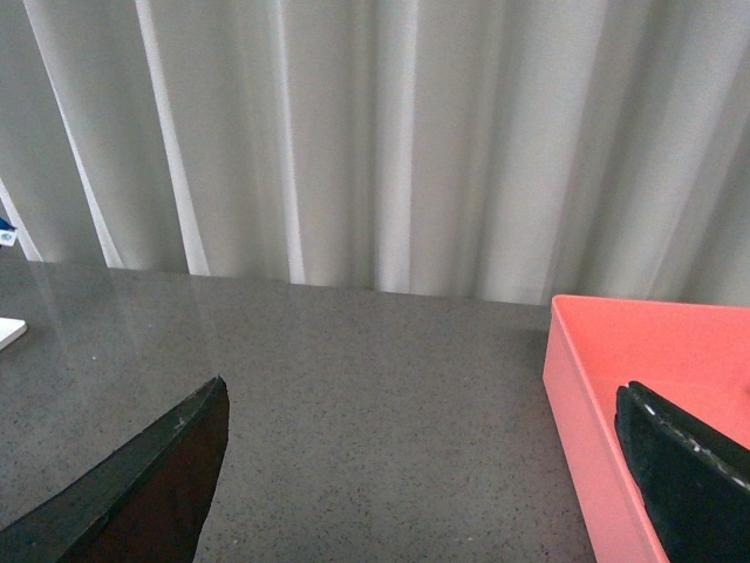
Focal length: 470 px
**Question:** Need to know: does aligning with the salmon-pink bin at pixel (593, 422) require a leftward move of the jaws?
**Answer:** no

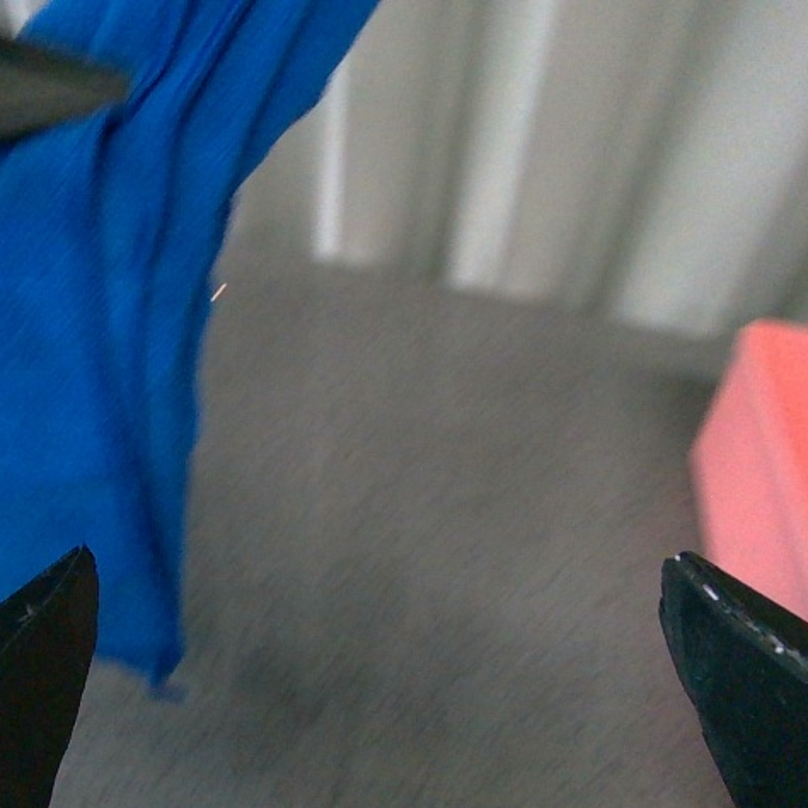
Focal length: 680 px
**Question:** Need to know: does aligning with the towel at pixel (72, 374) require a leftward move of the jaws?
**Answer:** yes

